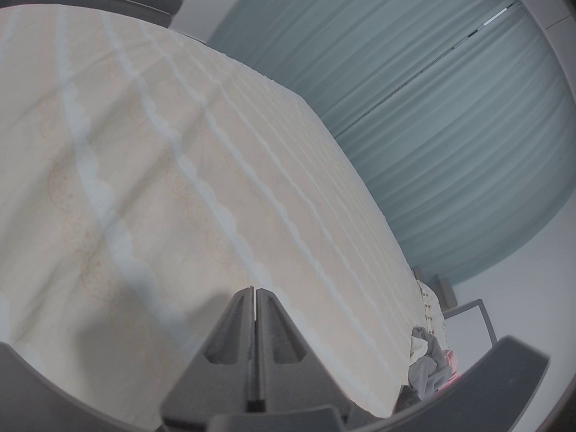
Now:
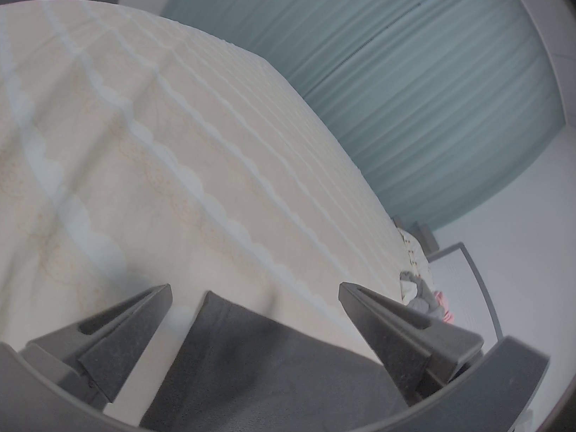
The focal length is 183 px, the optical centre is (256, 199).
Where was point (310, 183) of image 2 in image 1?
[334, 229]
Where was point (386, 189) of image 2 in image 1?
[409, 238]
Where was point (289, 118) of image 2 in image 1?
[320, 161]
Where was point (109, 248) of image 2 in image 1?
[145, 274]
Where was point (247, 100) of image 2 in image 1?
[284, 141]
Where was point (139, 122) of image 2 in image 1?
[185, 156]
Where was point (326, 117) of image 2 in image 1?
[356, 159]
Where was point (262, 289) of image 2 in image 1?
hidden
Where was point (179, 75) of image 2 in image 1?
[224, 112]
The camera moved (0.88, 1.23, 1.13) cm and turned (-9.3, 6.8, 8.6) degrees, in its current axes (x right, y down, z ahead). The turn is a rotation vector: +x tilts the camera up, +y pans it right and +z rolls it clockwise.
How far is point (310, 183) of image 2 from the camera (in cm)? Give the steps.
Match in image 1: (334, 229)
Lens distortion: small
Without the rotation = (334, 229) rotated by (9.3, -6.8, -8.6) degrees = (310, 189)
Disparity in y = 189 − 183 = 6 px, too small to triangulate
Depth by eye ≈ 30.9 cm
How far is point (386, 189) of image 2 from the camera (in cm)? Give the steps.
Match in image 1: (409, 238)
Lens distortion: too large to triangulate
Depth by eye ≈ 136.9 cm
